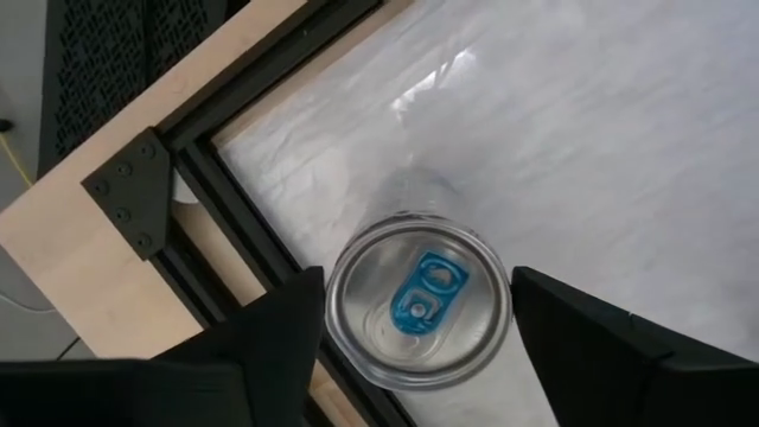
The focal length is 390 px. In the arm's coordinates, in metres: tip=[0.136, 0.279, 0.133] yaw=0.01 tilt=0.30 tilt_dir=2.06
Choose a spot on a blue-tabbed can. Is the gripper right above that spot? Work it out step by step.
Blue-tabbed can: pixel (418, 311)
Going straight down, the gripper lands at: (419, 284)
Error right in the image ~ 0.000 m
Error up in the image ~ -0.005 m
Image right, in the arm's axes = (cos(yaw), sin(yaw)) = (cos(0.01), sin(0.01)) = (1.000, 0.010)
Image up, in the arm's axes = (-sin(yaw), cos(yaw)) = (-0.010, 1.000)
Move = error right * image right + error up * image up = 0.000 * (1.000, 0.010) + (-0.005) * (-0.010, 1.000) = (0.000, -0.005) m
New position = tip + move = (0.136, 0.279) + (0.000, -0.005) = (0.136, 0.274) m
Distance to move = sqrt(0.000**2 + (-0.005)**2) = 0.005 m
Lined up (within 0.02 m)? 0.005 < 0.02, so yes
